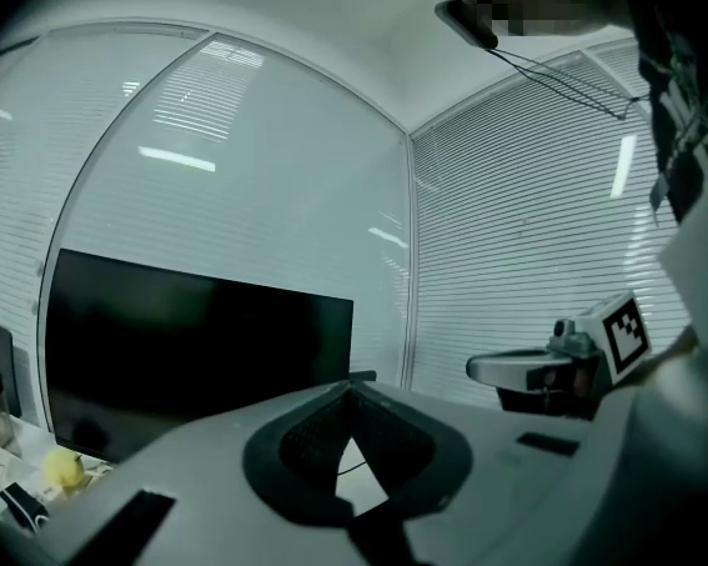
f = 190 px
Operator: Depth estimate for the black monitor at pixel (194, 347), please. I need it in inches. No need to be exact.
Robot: It's 9 in away.
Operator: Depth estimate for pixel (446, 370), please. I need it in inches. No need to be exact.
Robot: It's 26 in away.
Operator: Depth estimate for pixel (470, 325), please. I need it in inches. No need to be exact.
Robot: It's 25 in away.
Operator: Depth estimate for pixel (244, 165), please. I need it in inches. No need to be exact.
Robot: It's 18 in away.
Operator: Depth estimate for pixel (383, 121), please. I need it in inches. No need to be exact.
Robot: It's 36 in away.
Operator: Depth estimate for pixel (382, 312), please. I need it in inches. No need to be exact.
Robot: It's 28 in away.
